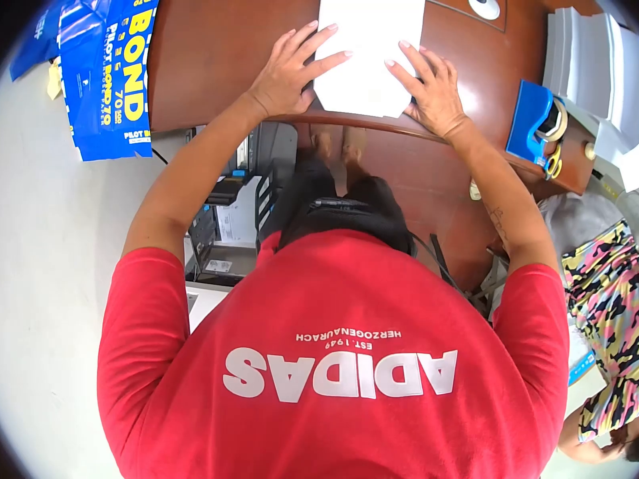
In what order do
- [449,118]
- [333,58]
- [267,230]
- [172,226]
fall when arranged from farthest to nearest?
[267,230]
[449,118]
[333,58]
[172,226]

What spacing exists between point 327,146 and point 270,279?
2.913ft

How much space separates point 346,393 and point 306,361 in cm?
4.5

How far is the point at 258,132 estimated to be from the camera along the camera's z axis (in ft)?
2.484

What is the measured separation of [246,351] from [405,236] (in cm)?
30.9

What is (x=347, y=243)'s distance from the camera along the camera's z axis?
0.310m

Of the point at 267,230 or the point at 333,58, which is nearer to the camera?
the point at 333,58

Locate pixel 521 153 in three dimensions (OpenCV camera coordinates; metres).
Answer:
(0.367, -0.167, 0.314)

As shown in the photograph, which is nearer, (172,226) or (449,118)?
(172,226)

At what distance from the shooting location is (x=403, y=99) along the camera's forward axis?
30.1cm

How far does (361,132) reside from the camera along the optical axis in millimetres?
1072

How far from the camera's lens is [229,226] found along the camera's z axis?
92.9 cm

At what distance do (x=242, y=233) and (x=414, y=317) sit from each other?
0.835 m

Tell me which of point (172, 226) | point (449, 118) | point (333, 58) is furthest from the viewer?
point (449, 118)

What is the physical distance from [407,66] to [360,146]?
86.9 cm

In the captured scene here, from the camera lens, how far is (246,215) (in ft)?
2.977

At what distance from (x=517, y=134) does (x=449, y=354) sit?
1.384ft

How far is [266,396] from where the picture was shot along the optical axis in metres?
0.149

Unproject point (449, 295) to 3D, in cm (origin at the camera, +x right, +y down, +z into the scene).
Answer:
(12.7, 5.5, 21.1)

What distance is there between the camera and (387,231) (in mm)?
371

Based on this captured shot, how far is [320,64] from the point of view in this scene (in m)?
0.267

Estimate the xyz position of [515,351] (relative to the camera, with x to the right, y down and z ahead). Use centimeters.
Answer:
(17.8, 10.1, 15.1)
